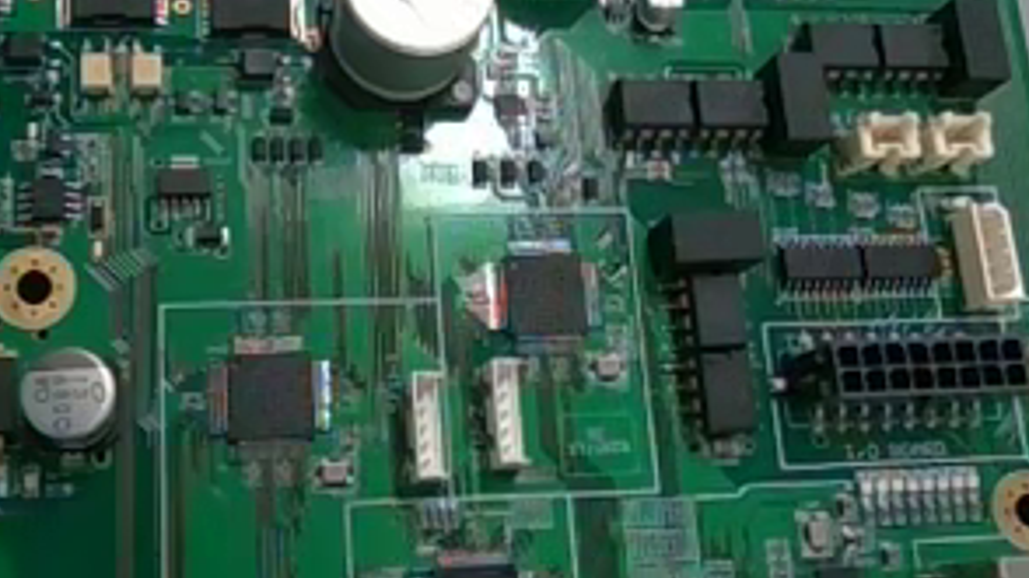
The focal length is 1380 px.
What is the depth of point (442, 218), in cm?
16.6
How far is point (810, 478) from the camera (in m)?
0.16
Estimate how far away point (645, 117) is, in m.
0.17
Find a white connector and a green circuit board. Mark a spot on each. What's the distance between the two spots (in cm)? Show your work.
White connector: at (988, 257), depth ≈ 17.2 cm
Green circuit board: at (778, 513), depth ≈ 16.2 cm
Difference in the image plane ≈ 4.2 cm
Depth difference = 17.2 - 16.2 = 1.0 cm
Distance = sqrt(difference in the image plane^2 + depth difference^2) = sqrt(4.2^2 + 1.0^2) = 4.3 cm
